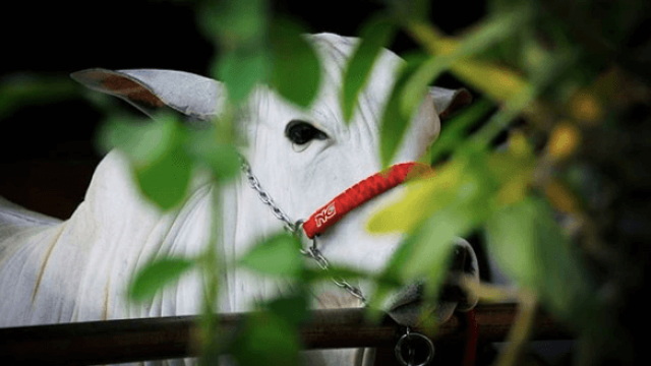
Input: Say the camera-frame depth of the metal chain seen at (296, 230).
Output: 2.32 metres
